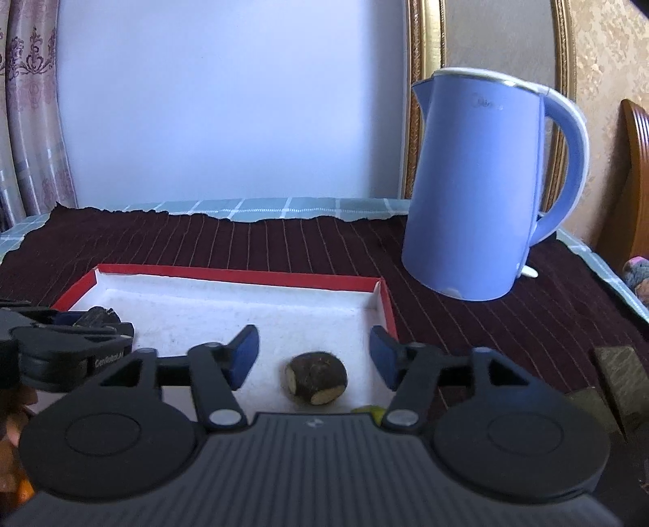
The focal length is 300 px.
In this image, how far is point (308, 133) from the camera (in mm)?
711

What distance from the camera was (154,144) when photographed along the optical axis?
78.5 cm

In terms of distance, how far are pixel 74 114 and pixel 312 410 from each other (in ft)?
4.007

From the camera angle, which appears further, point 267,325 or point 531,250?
point 531,250

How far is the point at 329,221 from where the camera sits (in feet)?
1.446

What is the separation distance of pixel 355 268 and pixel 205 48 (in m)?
0.714

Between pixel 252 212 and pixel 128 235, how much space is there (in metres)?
0.216

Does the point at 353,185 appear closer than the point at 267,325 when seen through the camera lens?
No

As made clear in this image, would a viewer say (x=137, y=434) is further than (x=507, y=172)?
No

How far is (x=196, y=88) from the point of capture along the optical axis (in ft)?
2.250

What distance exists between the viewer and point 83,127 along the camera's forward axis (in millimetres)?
778

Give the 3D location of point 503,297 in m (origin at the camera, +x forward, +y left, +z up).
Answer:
(0.287, -0.211, -0.044)

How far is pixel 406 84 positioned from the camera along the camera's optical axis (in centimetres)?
53.4

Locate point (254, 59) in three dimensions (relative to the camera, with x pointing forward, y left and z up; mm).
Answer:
(630, 148, 494)

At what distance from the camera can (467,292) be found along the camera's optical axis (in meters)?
0.286

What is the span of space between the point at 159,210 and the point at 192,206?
0.070 meters

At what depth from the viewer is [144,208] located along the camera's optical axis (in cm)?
54.7

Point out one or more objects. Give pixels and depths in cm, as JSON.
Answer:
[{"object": "round dark root", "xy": [316, 383], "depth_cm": 18.2}]
